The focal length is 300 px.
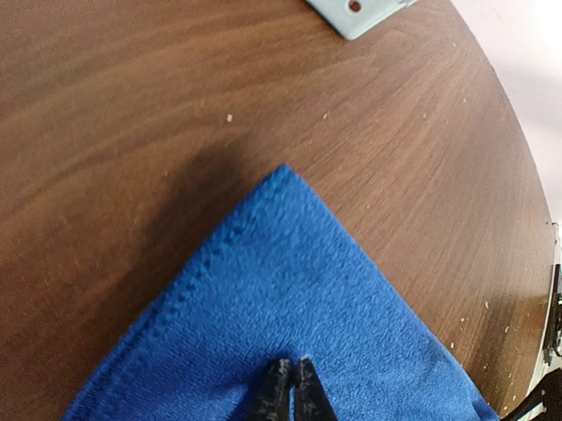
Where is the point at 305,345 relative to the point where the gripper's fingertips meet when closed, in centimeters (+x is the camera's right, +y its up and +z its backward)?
(0.5, 0.8, -0.5)

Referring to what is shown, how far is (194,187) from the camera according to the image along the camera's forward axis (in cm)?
9.9

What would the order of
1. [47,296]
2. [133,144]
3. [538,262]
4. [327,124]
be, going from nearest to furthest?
[47,296]
[133,144]
[327,124]
[538,262]

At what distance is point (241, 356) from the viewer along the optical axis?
0.088m

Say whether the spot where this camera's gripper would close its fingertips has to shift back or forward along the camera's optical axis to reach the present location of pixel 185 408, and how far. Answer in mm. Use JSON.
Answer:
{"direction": "back", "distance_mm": 17}

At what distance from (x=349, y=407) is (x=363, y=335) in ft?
0.105

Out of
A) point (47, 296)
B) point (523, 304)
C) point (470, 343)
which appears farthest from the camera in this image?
point (523, 304)

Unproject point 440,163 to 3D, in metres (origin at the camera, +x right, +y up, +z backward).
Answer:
(0.108, 0.040, -0.188)

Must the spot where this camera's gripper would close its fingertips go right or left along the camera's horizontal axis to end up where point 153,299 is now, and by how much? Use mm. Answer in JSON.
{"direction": "left", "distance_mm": 44}

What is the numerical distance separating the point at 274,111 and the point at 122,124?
63 millimetres

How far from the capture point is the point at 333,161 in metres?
0.134

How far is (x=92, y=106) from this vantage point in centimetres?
8.3

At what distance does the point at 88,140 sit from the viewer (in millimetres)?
81

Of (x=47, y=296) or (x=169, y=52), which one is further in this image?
(x=169, y=52)

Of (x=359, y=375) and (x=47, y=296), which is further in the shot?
(x=359, y=375)

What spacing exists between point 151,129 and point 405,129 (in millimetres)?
147

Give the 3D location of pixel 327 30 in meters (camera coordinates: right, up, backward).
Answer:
(0.023, 0.114, -0.152)

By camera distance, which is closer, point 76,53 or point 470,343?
point 76,53

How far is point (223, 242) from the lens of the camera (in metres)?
0.089

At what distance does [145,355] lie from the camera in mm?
74

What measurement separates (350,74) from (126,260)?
0.488 ft

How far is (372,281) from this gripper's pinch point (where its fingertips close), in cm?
4.8

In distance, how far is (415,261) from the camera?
0.154 meters

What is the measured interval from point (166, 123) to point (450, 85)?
0.258 m

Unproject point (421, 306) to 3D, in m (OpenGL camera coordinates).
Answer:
(0.076, -0.050, -0.152)

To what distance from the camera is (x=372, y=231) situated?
0.140 meters

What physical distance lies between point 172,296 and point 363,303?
0.071 metres
